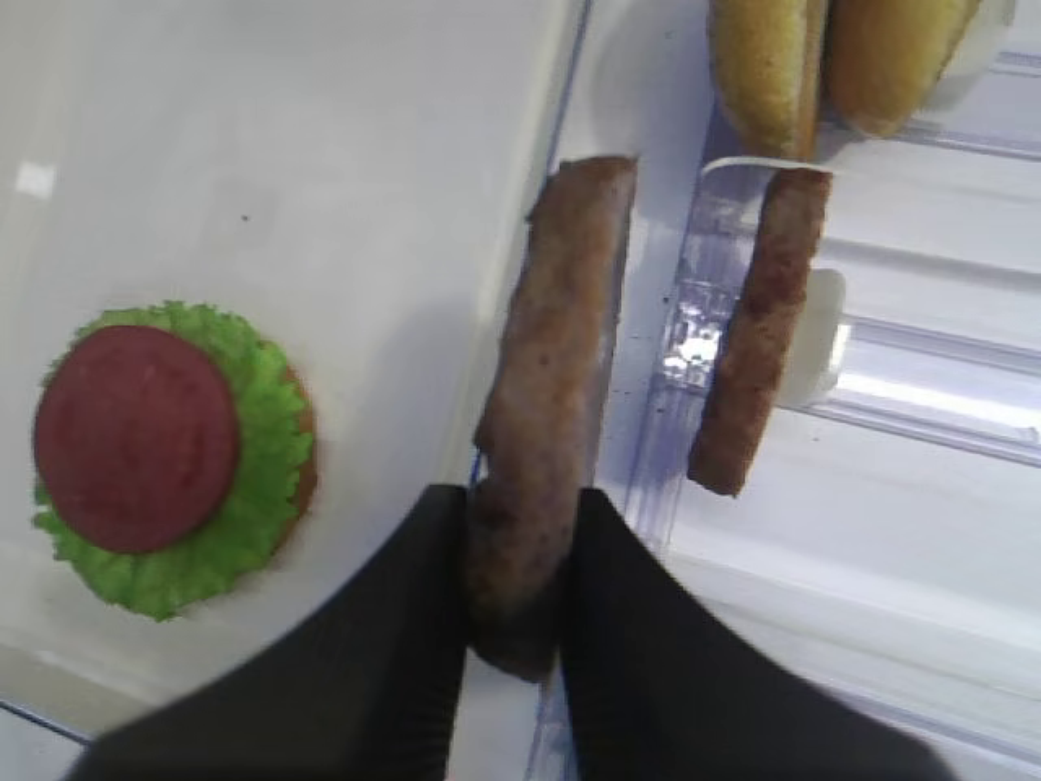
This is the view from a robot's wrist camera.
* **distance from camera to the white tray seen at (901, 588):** 10.0 inches
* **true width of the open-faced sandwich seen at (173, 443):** 4.1 inches
